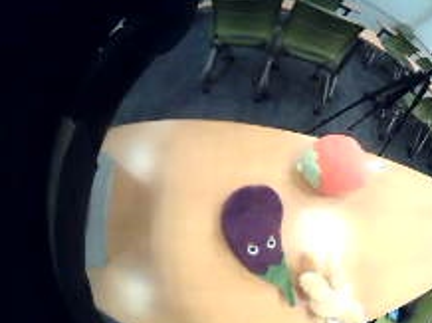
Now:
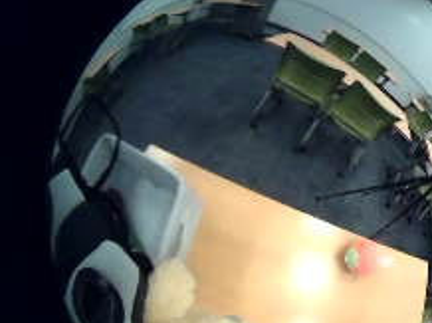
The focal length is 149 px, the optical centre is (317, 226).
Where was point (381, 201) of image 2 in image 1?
[373, 132]
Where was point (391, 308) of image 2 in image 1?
[407, 241]
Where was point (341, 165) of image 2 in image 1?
[316, 102]
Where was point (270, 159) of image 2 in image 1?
[229, 114]
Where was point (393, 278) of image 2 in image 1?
[401, 195]
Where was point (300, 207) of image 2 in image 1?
hidden
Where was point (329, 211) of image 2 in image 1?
hidden
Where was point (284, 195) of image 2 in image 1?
hidden
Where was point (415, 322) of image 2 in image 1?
out of view
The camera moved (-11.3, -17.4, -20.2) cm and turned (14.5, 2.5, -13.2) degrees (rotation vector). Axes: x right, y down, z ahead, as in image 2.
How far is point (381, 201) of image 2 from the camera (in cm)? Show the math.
Same point in image 1: (373, 132)
Lens distortion: too large to triangulate
Depth by eye ≈ 184.2 cm
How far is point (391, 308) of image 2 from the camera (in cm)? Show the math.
Same point in image 1: (407, 241)
Lens distortion: too large to triangulate
Depth by eye ≈ 60.6 cm
